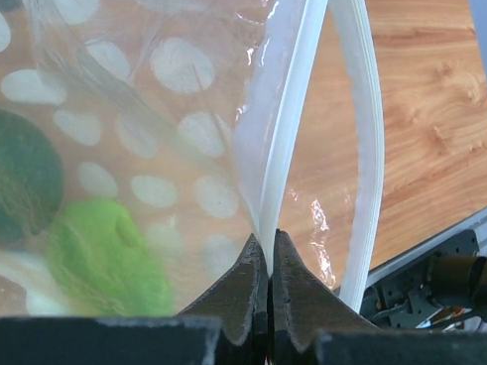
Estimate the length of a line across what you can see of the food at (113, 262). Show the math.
True size ≈ 6.0 cm
Edges: (65, 292), (145, 243)
Size in the image = √((145 − 65)² + (292 − 243)²) = 94 px
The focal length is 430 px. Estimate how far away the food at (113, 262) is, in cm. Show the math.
Distance from the camera = focal length × true size / size in the image = 430 × 6.0 / 94 = 27.4 cm
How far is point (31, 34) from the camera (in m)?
0.273
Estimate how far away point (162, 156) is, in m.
0.293
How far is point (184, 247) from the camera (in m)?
0.298
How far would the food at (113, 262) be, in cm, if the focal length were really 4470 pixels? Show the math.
Distance from the camera = focal length × true size / size in the image = 4470 × 6.0 / 94 = 285.3 cm
